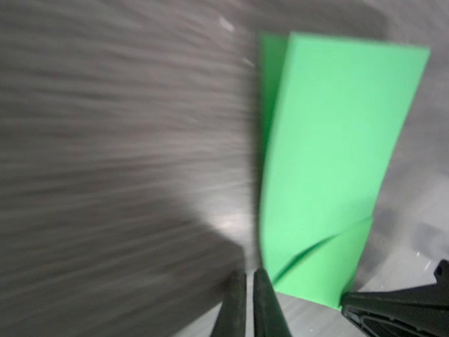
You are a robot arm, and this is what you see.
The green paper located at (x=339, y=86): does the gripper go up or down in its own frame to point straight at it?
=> Move the gripper up.
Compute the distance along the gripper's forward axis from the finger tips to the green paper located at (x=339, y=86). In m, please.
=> It's 0.020 m.
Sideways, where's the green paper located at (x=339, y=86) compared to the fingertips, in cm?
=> About 3.5 cm right.
